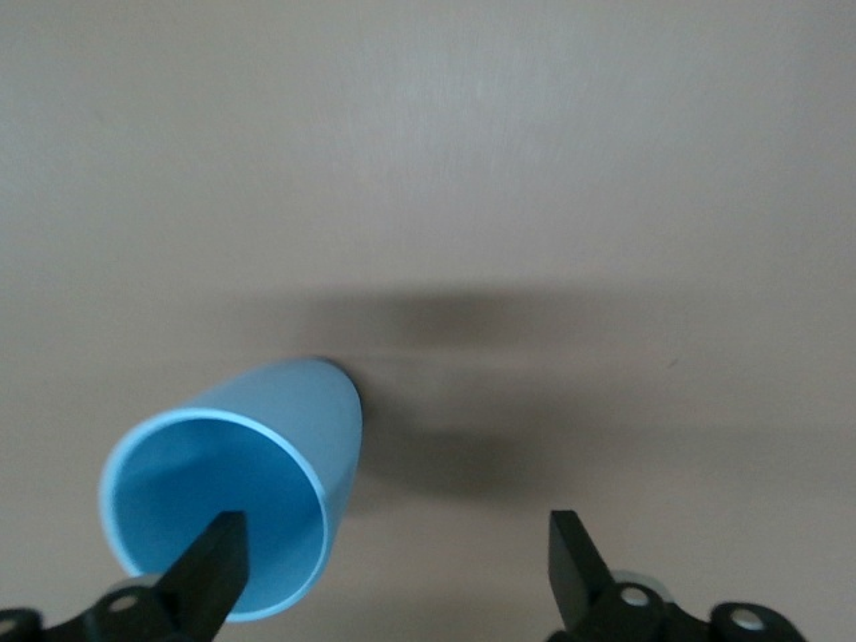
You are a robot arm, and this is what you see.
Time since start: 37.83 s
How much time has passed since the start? 37.83 seconds have passed since the start.
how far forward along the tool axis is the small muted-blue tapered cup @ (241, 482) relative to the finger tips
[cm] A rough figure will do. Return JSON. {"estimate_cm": 7}
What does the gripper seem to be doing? It seems to be moving in to pick up a blue cup, or to have just let go of it.
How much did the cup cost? The photo can't show what the cup cost.
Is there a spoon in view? No, there isn't.
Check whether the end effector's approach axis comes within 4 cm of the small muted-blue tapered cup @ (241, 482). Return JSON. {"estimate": false}
